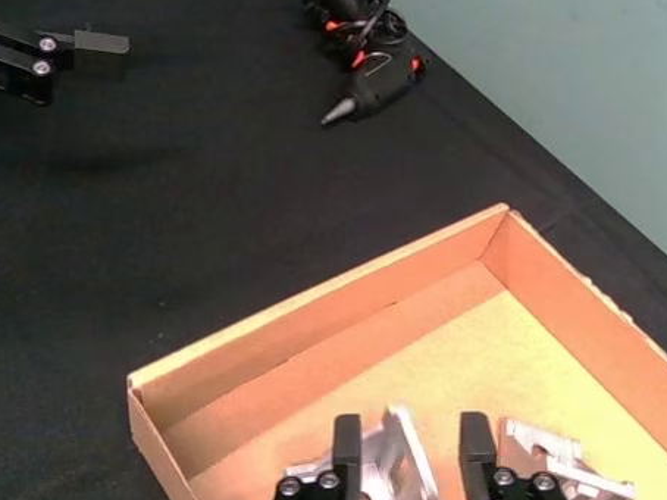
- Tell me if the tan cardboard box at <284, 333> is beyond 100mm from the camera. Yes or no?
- yes
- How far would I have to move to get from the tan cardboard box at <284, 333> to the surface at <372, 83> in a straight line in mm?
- 210mm
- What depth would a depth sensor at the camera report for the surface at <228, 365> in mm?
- 220mm
